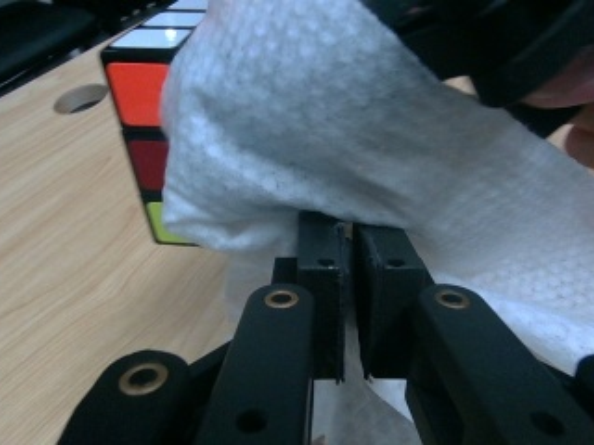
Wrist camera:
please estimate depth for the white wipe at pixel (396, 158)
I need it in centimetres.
About 10.2 cm.
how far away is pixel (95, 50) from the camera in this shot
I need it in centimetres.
The depth is 43.3 cm.
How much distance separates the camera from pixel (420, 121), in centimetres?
9.6 cm or so.
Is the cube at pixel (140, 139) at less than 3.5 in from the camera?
nope
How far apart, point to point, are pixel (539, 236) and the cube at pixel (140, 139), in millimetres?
Around 128 mm, point to point.
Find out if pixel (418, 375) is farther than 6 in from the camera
nope
